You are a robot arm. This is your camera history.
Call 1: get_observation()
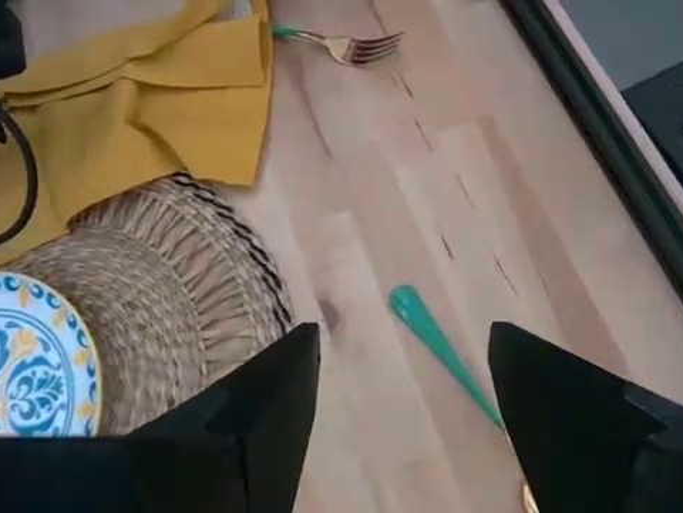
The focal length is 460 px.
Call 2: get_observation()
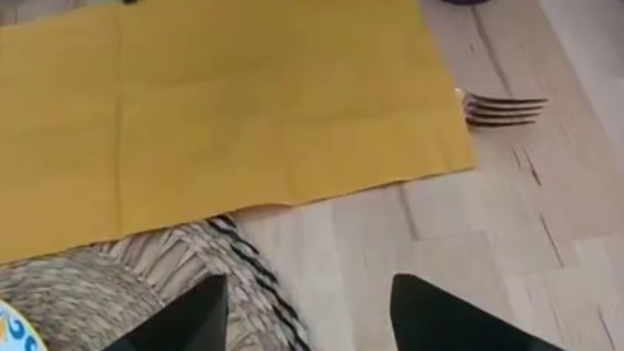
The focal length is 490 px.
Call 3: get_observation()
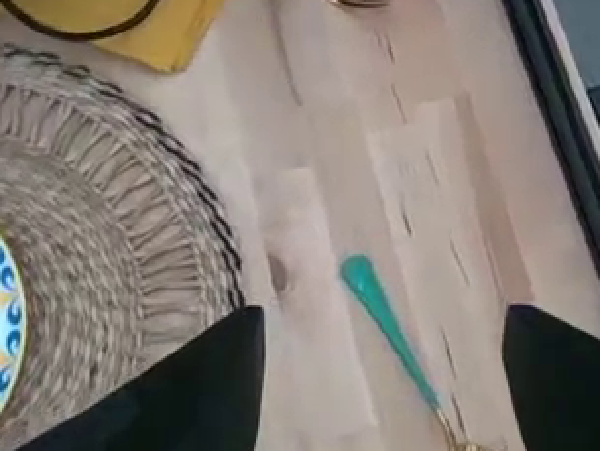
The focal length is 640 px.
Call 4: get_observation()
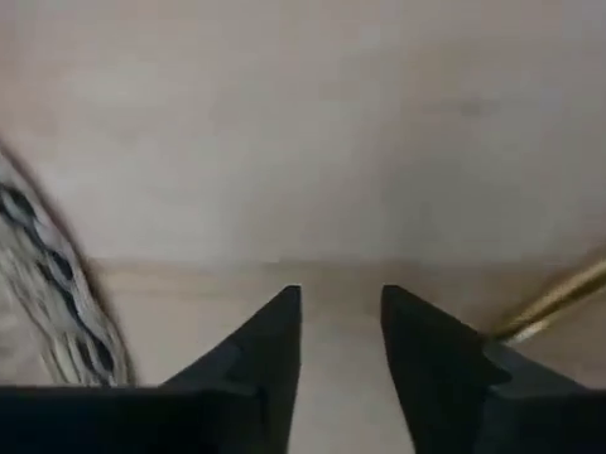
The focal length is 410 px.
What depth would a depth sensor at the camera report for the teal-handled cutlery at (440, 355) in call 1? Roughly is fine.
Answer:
0.31 m
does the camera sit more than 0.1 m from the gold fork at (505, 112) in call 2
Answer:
yes
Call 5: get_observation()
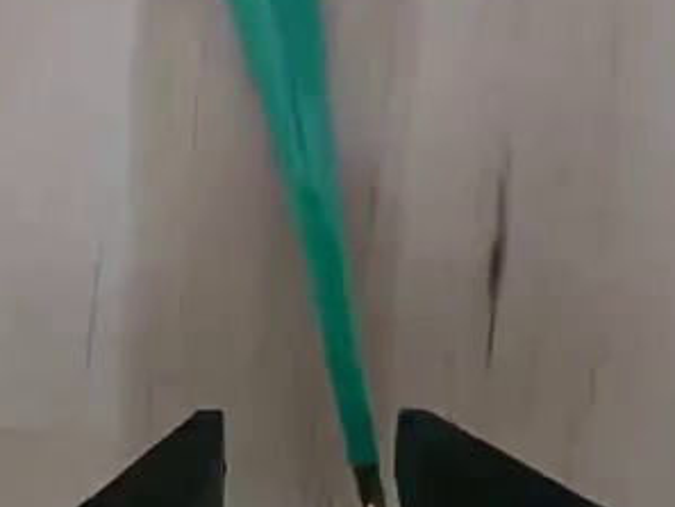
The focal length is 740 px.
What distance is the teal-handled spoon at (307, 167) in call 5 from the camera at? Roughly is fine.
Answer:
0.12 m
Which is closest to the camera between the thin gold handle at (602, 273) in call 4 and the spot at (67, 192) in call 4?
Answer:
the thin gold handle at (602, 273) in call 4
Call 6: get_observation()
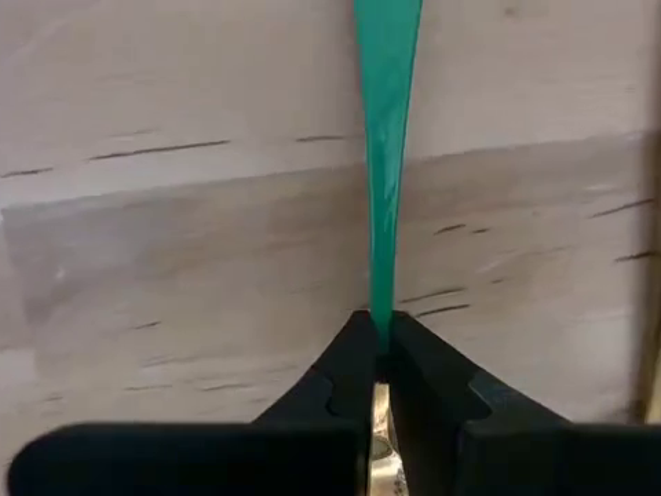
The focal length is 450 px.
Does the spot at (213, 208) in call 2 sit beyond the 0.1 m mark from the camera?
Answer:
yes
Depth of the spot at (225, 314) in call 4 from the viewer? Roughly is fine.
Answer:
0.12 m
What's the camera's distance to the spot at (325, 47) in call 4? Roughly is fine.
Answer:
0.10 m
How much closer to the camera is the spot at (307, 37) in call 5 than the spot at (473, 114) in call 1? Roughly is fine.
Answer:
0.24 m
